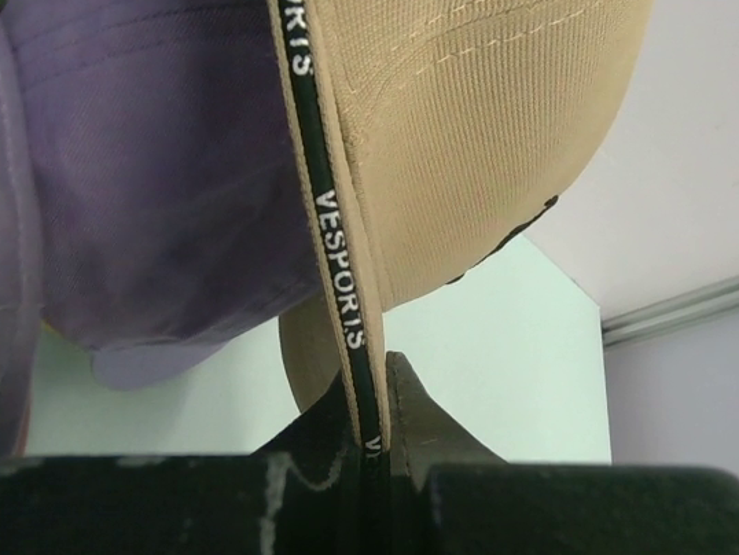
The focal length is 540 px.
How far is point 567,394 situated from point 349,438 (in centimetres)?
53.6

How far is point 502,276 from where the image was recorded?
0.560m

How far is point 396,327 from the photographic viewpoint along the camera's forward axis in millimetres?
415

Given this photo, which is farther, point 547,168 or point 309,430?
point 547,168

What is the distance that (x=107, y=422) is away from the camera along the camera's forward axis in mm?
252

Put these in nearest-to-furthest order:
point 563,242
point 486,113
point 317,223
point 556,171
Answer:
point 317,223
point 486,113
point 556,171
point 563,242

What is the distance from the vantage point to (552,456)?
0.502 metres

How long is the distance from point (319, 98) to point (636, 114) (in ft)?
1.702

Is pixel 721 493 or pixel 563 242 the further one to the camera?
pixel 563 242

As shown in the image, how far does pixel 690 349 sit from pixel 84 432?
0.662 metres

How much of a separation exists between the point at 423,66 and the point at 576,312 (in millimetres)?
619

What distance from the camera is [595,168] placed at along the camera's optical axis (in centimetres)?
55.1

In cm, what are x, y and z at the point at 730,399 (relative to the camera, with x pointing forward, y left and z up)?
(58.0, -40.3, -13.6)

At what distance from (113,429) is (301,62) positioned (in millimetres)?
241

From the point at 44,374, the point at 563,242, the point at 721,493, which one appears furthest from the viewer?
the point at 563,242

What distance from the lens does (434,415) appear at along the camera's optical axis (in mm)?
96

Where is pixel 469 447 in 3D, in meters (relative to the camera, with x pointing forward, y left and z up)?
(0.082, -0.015, -0.026)

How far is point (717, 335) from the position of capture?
2.062 feet

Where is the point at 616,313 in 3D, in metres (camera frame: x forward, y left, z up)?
(0.718, -0.335, -0.050)

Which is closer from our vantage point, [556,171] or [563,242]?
[556,171]

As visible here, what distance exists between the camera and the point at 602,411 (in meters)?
0.612

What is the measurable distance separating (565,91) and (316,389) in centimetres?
10.7

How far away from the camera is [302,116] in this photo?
65 mm
